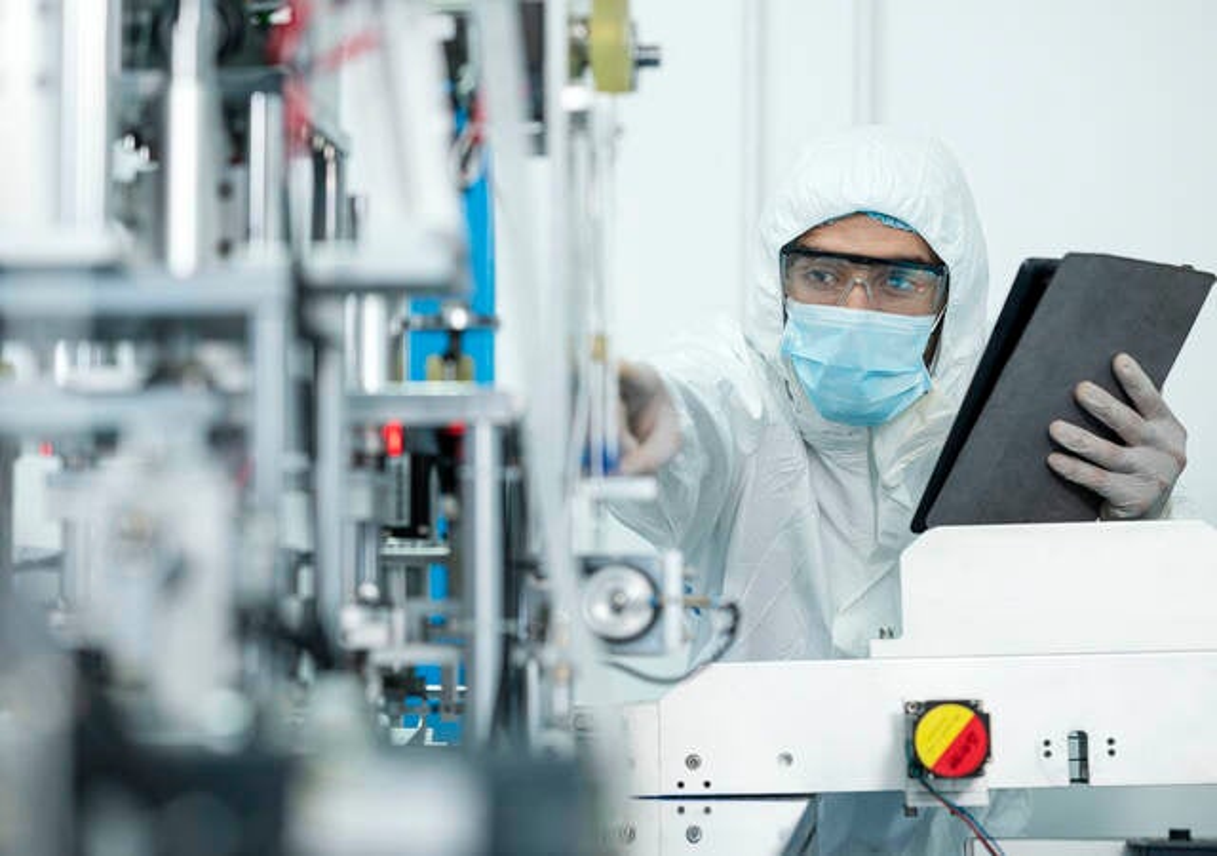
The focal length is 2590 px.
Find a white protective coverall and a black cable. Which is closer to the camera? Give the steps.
White protective coverall: pixel (811, 468), depth ≈ 246.0 cm
Black cable: pixel (696, 668), depth ≈ 196.5 cm
Compare the depths: 196.5 < 246.0
Closer: black cable
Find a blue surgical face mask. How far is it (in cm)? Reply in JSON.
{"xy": [858, 360], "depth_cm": 232.2}
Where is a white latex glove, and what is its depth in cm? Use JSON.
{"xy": [1130, 461], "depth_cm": 223.0}
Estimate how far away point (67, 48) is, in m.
1.584
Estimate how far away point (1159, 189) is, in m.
2.931
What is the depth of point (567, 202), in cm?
170.4
